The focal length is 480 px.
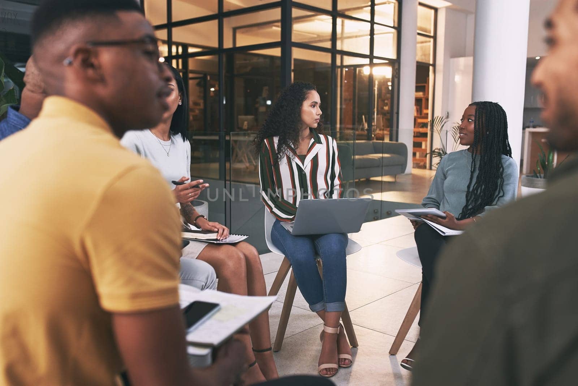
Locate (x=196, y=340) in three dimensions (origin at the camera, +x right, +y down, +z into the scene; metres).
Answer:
(-0.16, 0.26, 0.83)

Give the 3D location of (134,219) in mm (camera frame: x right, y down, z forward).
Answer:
(-212, 36, 659)

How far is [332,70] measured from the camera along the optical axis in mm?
8953

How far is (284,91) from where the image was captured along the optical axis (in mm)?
3139

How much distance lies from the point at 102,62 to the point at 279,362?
6.24 feet

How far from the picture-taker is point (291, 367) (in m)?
2.30

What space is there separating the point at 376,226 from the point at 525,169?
7471 mm

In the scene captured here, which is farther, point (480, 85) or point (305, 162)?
point (480, 85)

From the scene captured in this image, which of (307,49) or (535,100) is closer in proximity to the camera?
(307,49)

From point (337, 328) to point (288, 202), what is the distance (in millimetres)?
739

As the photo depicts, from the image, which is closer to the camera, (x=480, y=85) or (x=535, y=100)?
(x=480, y=85)

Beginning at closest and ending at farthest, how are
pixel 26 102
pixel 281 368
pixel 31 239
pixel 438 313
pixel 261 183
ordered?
1. pixel 438 313
2. pixel 31 239
3. pixel 26 102
4. pixel 281 368
5. pixel 261 183

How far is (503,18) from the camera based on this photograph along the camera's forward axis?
455 cm

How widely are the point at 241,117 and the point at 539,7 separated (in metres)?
7.74

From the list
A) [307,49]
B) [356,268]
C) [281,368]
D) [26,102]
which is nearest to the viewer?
[26,102]

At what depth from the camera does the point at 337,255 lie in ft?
7.80

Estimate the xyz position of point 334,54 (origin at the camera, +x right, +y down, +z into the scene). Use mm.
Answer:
(843, -2574, 8914)

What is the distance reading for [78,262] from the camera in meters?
0.69

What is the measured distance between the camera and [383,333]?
2672mm

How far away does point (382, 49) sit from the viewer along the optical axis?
1010 cm

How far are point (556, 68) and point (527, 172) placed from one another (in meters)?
12.0

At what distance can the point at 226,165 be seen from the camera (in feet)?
14.6

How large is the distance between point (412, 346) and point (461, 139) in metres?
1.14
